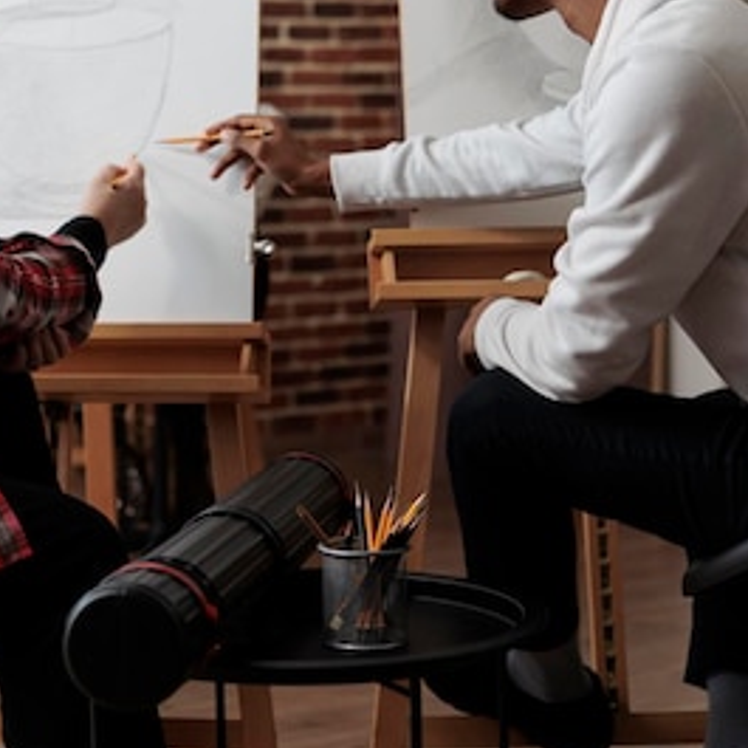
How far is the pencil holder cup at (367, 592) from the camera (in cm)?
177.4
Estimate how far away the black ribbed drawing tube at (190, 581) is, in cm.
167.6
